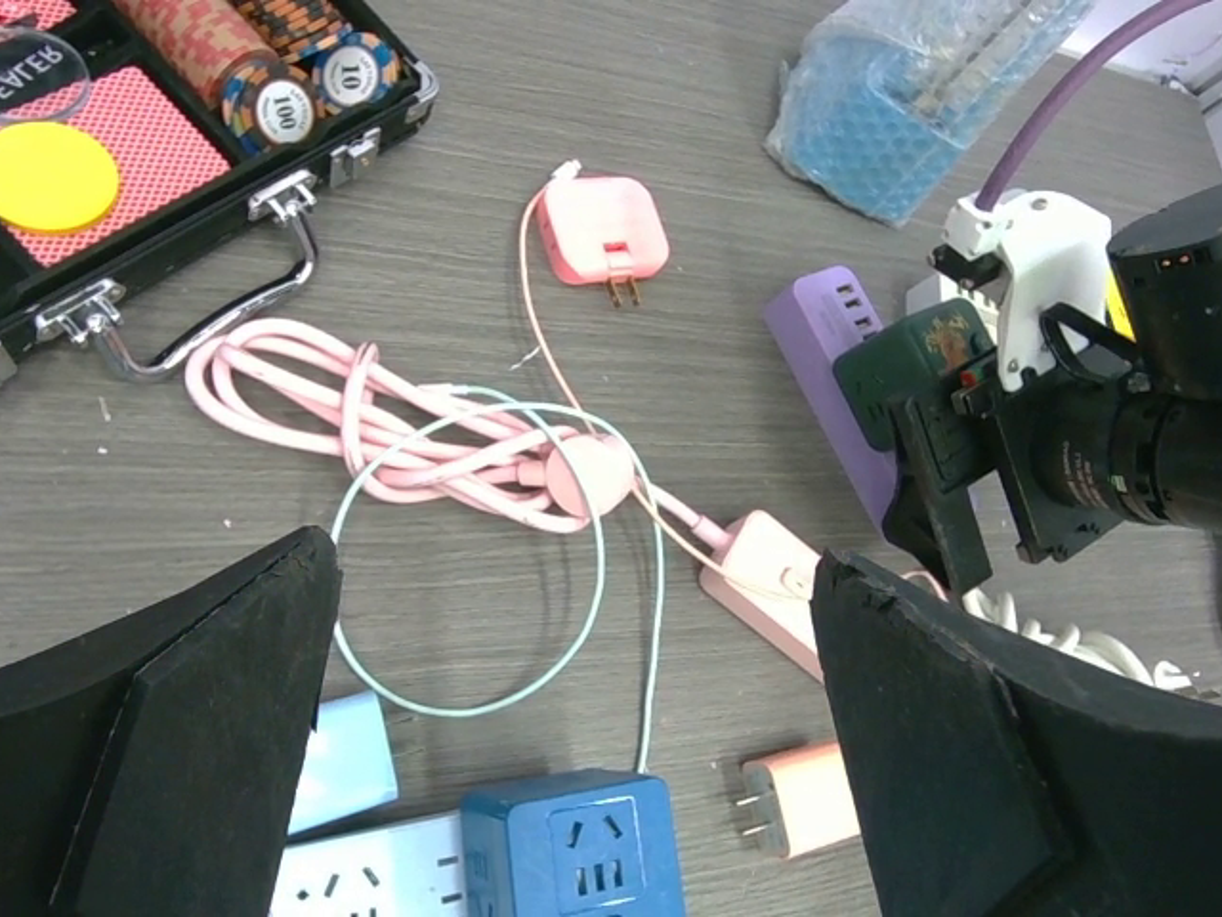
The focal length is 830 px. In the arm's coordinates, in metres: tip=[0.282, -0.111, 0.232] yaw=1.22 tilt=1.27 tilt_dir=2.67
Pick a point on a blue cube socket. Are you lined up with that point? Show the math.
Blue cube socket: at (568, 831)
Going straight down, the gripper lands at: (386, 687)
Error right in the picture ≈ 0.049 m
Error up in the picture ≈ -0.051 m
Picture right, in the arm's axes = (cos(yaw), sin(yaw)) = (cos(1.22), sin(1.22)) = (0.344, 0.939)
Picture up, in the arm's axes = (-sin(yaw), cos(yaw)) = (-0.939, 0.344)
Move = error right · picture right + error up · picture up = 0.049 · (0.344, 0.939) + (-0.051) · (-0.939, 0.344) = (0.065, 0.028) m
Target = tip + move = (0.282, -0.111) + (0.065, 0.028) = (0.347, -0.083) m
Distance to move = √(0.065² + 0.028²) = 0.071 m
Lined up (within 0.02 m)? 0.071 ≥ 0.02, so no
